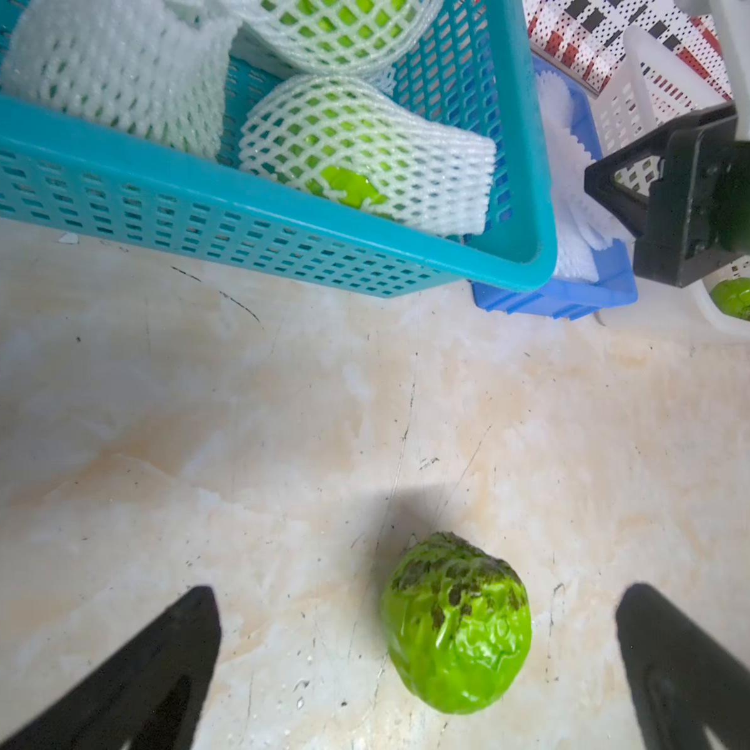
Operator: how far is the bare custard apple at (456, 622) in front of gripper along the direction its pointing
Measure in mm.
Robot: Close to 53mm.
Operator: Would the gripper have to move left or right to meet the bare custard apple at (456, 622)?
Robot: Right, I think.
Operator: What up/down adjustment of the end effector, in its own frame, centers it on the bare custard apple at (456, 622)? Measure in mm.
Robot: It's 84mm down.
